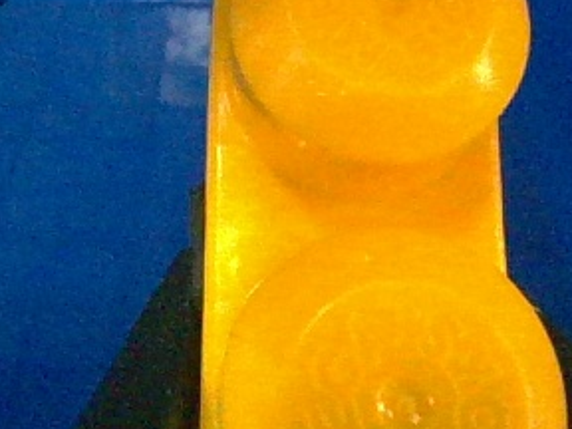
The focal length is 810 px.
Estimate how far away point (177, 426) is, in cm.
7.1
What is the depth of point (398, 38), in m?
0.063
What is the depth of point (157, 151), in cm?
40.0
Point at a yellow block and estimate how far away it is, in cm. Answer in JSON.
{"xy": [382, 422], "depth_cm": 6.0}
